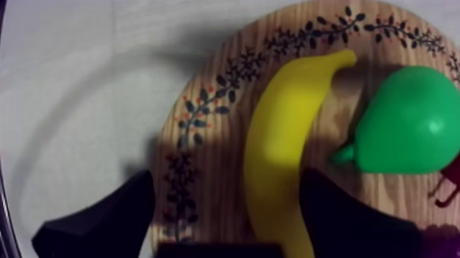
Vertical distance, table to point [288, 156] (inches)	1.4
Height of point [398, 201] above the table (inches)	0.0
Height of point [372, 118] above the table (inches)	1.1
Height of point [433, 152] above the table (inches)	2.0
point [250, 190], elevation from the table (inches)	1.2
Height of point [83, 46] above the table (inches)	0.0
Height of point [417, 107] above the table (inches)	2.0
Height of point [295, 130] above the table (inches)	1.4
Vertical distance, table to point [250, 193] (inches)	1.2
